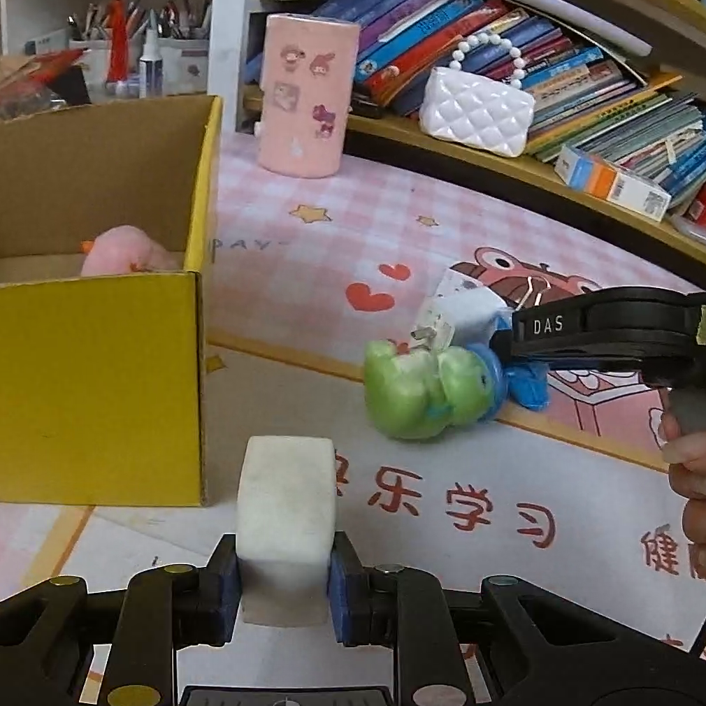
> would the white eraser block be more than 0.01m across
Yes.
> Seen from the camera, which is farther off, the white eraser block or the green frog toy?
green frog toy
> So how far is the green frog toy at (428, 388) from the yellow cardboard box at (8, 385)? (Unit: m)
0.179
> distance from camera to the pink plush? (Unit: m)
0.268
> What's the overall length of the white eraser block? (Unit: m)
0.057
